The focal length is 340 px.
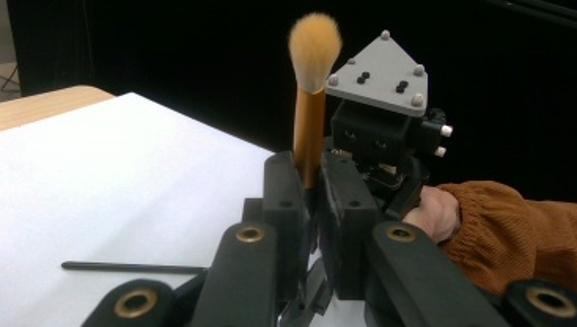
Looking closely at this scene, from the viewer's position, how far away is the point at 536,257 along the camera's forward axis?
286 mm

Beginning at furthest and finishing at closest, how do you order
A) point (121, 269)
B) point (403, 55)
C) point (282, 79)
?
point (282, 79), point (121, 269), point (403, 55)

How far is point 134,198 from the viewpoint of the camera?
361 millimetres

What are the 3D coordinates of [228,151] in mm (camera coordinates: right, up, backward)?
(-89, 18, -503)

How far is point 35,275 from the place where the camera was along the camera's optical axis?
25.6cm

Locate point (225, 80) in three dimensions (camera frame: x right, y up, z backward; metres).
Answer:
(-0.208, 0.272, -1.113)

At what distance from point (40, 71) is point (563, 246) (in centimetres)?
150.9

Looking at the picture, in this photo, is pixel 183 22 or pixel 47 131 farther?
pixel 183 22

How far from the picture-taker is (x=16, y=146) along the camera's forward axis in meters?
0.373

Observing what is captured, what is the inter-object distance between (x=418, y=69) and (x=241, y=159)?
0.341 meters

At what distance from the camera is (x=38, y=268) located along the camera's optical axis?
26.2cm

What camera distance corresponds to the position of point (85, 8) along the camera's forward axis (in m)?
1.177

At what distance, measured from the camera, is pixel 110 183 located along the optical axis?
0.371 metres

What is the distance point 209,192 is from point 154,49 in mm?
938

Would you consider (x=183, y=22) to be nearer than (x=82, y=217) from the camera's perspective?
No

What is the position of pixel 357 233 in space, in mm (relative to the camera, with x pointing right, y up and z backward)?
(15, -15, -74)

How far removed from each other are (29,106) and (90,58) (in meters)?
0.950

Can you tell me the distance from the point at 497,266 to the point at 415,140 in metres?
0.160

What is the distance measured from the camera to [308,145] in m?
0.093

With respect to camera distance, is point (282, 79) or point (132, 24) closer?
point (282, 79)

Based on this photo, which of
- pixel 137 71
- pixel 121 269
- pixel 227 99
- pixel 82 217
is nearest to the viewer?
pixel 121 269

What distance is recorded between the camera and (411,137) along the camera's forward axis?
0.197 metres

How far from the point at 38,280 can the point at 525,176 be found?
1148mm
